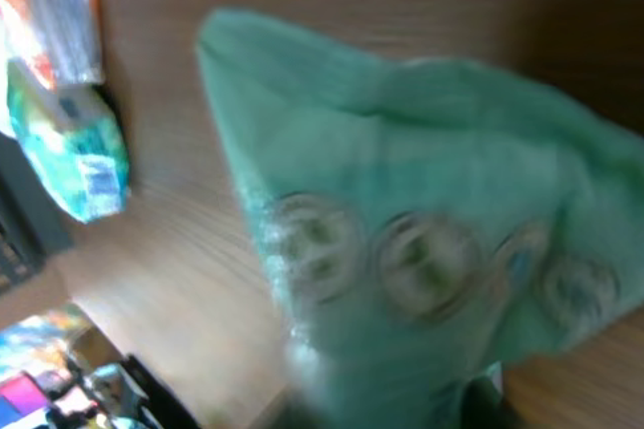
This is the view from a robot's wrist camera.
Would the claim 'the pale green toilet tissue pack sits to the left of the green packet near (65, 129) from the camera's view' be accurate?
no

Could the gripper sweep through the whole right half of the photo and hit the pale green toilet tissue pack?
yes

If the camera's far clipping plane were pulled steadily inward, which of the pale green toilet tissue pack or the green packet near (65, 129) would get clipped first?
the green packet

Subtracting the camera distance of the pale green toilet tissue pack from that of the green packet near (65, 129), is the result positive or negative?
positive

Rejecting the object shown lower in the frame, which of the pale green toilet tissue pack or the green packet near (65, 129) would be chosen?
the green packet

